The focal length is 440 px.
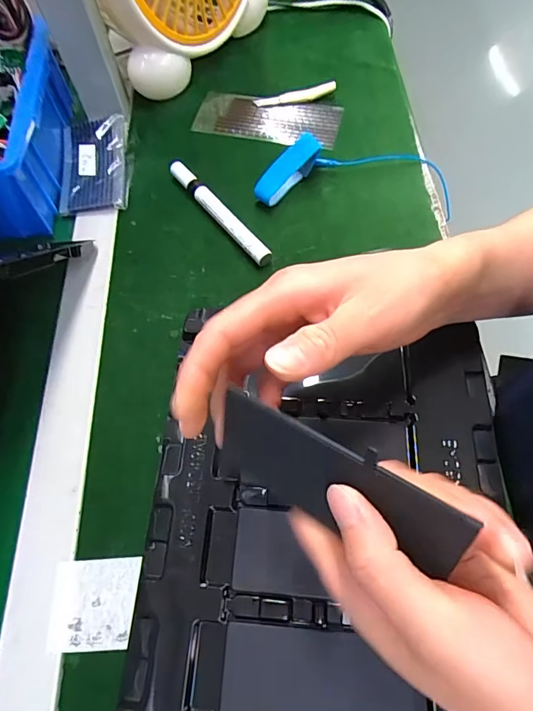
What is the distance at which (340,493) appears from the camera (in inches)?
6.68

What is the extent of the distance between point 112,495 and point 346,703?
187mm

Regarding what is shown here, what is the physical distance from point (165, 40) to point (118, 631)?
0.502 metres

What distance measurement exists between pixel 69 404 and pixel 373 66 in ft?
1.545

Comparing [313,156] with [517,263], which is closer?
[517,263]

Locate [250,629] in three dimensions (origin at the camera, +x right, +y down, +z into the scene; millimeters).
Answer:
(-9, 156, 253)

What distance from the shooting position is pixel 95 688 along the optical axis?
26.0 centimetres

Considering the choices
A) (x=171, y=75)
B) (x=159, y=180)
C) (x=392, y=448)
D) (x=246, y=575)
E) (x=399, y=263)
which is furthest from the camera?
(x=171, y=75)

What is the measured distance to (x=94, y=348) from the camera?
0.355 meters

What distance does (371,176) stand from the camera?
42.1 cm

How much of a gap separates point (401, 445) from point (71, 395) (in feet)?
0.802

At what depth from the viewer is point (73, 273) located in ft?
1.266

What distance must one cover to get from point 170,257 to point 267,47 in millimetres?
300

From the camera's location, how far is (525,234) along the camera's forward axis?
28.1 cm

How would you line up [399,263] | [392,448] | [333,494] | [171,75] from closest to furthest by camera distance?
[333,494], [399,263], [392,448], [171,75]

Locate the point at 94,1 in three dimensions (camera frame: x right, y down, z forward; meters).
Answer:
(-0.148, -0.304, 0.381)

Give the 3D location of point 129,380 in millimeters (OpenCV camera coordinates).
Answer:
(-106, 19, 343)

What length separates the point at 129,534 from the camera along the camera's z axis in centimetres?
29.6

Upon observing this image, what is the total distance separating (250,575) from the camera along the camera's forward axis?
26.5cm

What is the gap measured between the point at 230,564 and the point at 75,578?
104 millimetres

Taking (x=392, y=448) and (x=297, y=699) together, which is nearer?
(x=297, y=699)

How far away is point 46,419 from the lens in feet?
1.083
